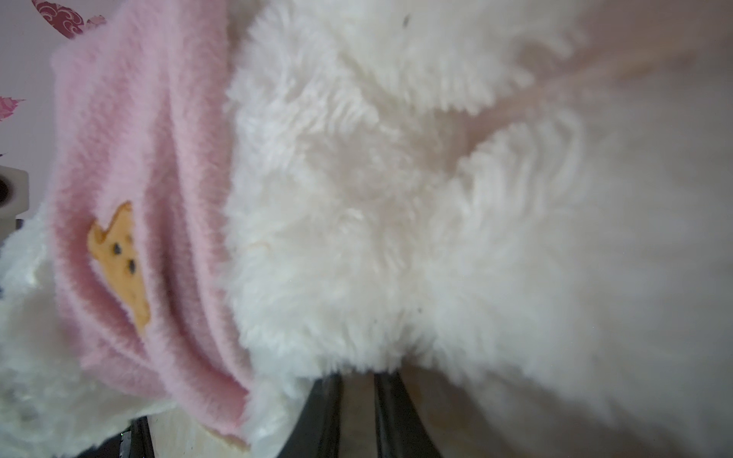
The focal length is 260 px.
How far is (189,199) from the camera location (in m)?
0.080

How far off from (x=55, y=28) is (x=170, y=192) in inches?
29.21

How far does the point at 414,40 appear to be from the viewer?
61 mm

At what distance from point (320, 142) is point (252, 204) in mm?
28

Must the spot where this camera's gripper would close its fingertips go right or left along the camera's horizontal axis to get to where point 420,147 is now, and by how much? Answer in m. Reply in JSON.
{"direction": "right", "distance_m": 0.017}

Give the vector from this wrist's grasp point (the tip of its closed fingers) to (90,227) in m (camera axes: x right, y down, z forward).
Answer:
(-0.109, -0.046, 0.012)

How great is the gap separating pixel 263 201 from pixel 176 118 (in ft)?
0.116

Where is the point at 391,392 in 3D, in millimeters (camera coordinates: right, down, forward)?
(10, 45, 70)

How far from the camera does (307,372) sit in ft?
0.274

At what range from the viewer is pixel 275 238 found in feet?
0.249

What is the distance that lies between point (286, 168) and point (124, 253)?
0.259ft

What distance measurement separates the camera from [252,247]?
0.079m

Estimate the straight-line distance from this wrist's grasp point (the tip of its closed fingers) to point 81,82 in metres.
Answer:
0.143

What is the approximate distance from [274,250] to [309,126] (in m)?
0.035

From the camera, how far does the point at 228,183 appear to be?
0.082m

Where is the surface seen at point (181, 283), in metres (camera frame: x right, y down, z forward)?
(-0.065, 0.023, 0.096)

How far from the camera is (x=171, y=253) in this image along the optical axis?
0.093 metres

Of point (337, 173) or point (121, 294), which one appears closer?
point (337, 173)

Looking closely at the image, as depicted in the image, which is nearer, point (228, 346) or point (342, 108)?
point (342, 108)

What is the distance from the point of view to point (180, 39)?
72 mm

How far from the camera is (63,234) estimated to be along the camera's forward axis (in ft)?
0.334

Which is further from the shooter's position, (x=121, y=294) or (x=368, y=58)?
(x=121, y=294)

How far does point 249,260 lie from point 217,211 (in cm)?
1.8

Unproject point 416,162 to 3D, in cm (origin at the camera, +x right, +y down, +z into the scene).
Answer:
(1.5, -1.3, 6.5)
